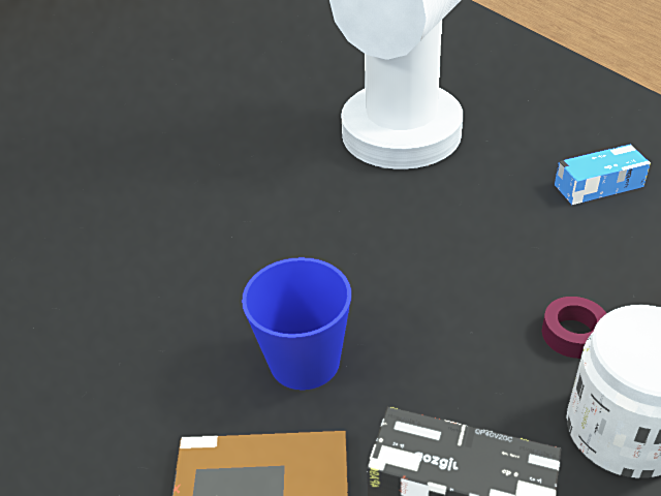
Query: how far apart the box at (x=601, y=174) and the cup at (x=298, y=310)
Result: 34.1cm
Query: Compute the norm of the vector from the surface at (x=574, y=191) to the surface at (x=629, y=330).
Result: 26.7cm
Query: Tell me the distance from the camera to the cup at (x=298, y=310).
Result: 64.5cm
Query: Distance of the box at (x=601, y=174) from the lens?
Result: 75.6cm
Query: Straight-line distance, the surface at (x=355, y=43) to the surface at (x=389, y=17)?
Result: 5.3cm
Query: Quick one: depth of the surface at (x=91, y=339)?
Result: 67.4cm
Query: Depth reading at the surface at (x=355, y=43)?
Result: 76.0cm
